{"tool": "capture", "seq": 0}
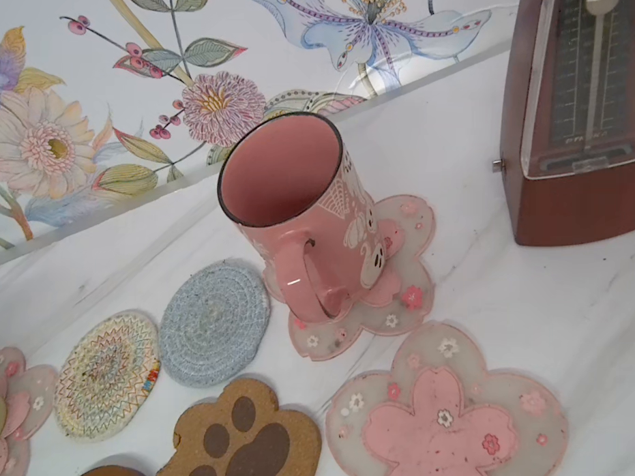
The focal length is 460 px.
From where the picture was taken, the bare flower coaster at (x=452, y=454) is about 0.277 m away.
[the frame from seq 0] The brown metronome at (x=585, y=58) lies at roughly 0.235 m from the camera.
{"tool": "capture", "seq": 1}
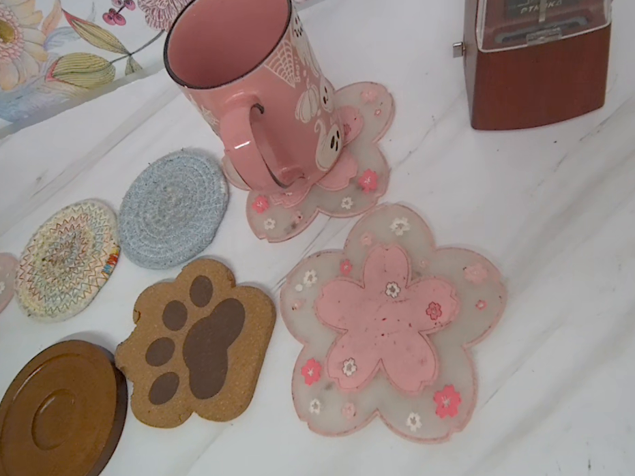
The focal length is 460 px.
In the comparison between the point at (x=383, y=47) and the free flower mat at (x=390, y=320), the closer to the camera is the free flower mat at (x=390, y=320).
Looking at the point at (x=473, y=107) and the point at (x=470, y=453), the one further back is the point at (x=473, y=107).
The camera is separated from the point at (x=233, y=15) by 0.314 m.
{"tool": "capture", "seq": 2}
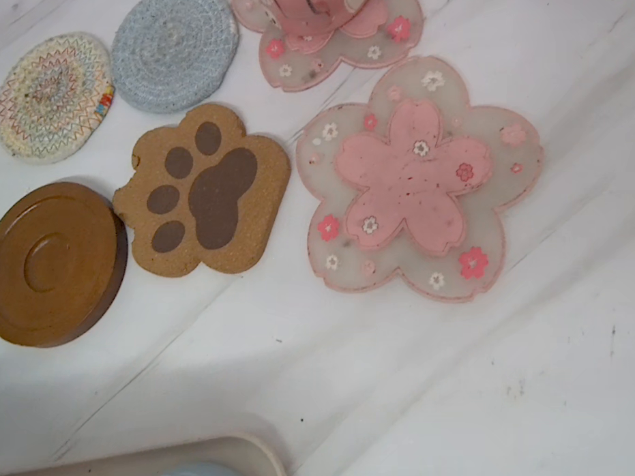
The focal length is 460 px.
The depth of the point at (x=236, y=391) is 0.279 m.
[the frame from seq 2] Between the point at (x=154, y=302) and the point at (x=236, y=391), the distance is 0.081 m.
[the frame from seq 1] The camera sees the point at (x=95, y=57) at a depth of 0.535 m.
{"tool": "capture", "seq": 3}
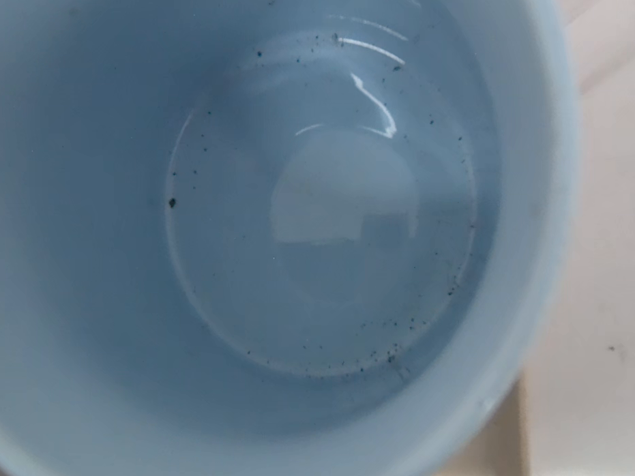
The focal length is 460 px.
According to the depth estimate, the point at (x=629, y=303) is 0.125 m from the camera.
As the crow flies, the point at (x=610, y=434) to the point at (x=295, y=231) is 0.109 m.
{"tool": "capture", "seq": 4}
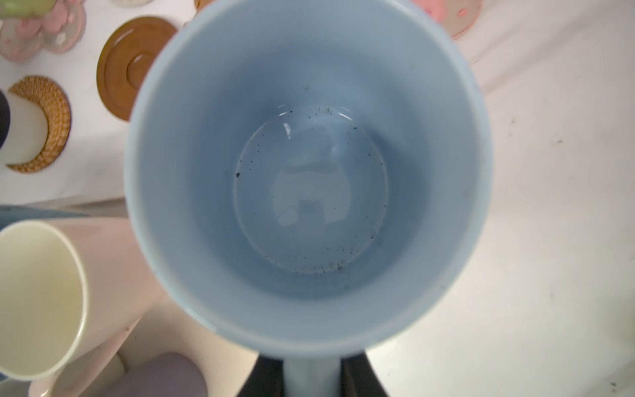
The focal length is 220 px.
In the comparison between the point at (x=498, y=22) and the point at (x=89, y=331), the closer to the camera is the point at (x=89, y=331).
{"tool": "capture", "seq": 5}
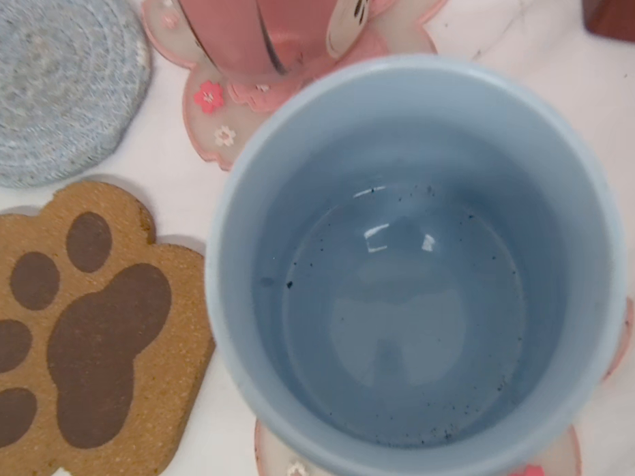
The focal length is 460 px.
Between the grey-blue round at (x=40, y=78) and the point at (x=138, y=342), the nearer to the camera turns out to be the point at (x=138, y=342).
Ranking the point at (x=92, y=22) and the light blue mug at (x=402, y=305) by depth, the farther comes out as the point at (x=92, y=22).
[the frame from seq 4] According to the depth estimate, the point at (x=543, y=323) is 0.176 m from the camera.
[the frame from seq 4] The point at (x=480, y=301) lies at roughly 0.183 m from the camera.
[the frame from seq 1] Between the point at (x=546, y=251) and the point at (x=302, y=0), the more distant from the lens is the point at (x=302, y=0).
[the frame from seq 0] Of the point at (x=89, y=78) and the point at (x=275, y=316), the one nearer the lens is the point at (x=275, y=316).
